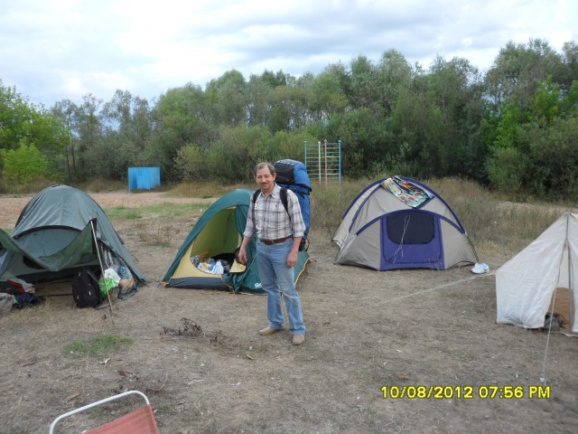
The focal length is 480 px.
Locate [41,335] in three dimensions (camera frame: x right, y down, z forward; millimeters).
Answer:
(-2656, 1277, 5211)

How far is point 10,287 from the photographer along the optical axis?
615 cm

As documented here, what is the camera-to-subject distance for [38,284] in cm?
725

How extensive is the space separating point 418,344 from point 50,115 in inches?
1321

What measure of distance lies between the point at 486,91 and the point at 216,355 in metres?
23.5

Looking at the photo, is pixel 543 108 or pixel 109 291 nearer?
pixel 109 291

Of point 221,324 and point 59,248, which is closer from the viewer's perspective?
point 221,324

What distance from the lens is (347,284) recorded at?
722 cm

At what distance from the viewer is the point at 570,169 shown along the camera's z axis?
58.9 ft

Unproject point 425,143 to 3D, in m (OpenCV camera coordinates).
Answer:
(6.56, -3.53, 23.23)

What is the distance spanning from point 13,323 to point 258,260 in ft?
9.97

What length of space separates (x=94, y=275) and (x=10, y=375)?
7.49 feet

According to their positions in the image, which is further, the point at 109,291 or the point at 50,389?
the point at 109,291

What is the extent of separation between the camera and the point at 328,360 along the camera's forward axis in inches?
180

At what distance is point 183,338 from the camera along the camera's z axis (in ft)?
16.8

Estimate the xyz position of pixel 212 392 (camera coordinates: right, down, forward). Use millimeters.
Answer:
(-621, 1430, 3945)

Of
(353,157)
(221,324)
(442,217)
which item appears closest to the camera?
(221,324)

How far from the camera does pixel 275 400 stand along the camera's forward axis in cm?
383

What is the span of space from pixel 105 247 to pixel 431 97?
21.1m

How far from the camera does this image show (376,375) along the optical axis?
168 inches

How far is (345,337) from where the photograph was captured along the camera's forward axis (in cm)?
514

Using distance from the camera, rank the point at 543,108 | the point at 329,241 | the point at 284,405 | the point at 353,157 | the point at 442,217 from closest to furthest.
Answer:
the point at 284,405, the point at 442,217, the point at 329,241, the point at 543,108, the point at 353,157

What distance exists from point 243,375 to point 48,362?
189 centimetres
